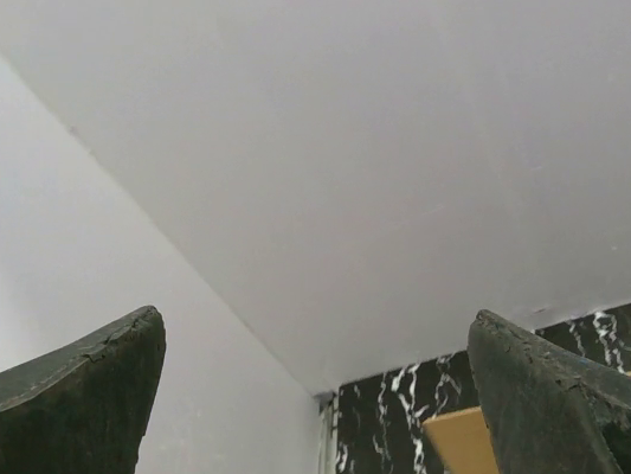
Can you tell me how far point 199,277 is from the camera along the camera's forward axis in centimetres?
65.6

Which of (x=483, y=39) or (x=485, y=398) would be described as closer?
(x=485, y=398)

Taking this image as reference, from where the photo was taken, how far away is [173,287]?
59.3 centimetres

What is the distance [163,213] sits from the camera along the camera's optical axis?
612 mm

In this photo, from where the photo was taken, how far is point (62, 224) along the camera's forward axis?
481 mm

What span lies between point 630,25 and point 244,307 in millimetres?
532

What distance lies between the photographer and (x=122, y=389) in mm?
117

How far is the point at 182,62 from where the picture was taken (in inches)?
20.31

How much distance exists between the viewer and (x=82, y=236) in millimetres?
498

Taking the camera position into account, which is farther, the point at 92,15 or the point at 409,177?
the point at 409,177

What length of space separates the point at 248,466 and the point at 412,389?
0.811 feet

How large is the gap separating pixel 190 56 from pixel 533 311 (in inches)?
20.31

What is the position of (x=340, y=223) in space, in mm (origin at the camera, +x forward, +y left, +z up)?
(610, -30, 16)

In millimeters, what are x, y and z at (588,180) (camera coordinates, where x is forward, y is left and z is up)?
(554, -299, 61)

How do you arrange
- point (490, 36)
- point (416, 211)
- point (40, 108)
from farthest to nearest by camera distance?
point (416, 211)
point (40, 108)
point (490, 36)

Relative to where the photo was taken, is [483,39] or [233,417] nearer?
[483,39]

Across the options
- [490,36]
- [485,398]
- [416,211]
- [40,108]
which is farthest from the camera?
[416,211]

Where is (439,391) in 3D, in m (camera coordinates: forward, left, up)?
(0.672, -0.166, -0.207)

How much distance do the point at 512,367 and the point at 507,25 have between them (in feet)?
1.465

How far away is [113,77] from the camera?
52.6cm

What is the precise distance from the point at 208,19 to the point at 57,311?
30.0 centimetres

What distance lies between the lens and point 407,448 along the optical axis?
25.03 inches

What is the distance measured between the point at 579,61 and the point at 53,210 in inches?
20.31
